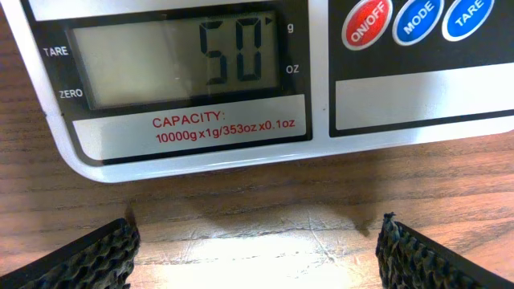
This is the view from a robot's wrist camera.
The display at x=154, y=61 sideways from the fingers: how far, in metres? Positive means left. 0.026
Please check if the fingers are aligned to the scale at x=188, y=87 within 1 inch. No
